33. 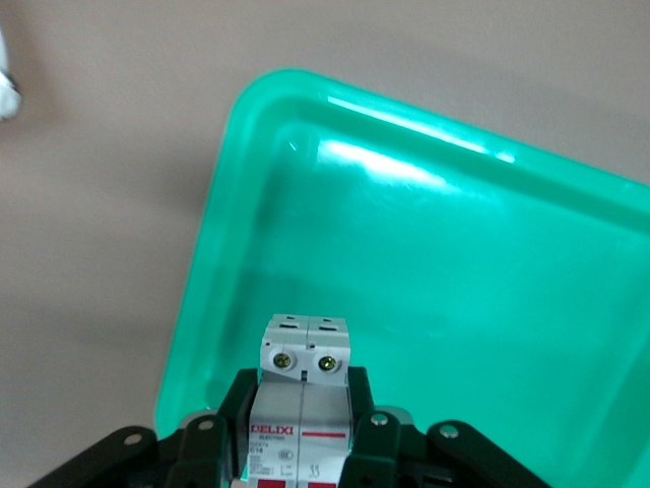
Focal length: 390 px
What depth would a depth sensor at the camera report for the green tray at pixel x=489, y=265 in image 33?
It's about 0.262 m away.
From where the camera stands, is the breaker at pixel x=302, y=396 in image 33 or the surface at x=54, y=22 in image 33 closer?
It looks like the breaker at pixel x=302, y=396 in image 33 is nearer.
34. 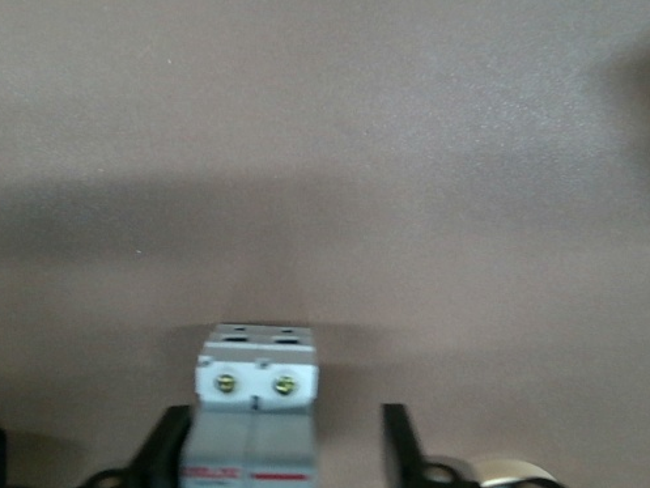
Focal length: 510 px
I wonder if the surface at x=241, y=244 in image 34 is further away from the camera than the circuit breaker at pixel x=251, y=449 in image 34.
Yes.
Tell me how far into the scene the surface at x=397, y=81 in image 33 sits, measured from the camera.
It's about 0.241 m away.
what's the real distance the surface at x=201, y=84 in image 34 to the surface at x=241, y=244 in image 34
Just about 0.059 m.
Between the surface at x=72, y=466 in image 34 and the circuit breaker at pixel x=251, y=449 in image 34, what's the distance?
Around 0.111 m, point to point.
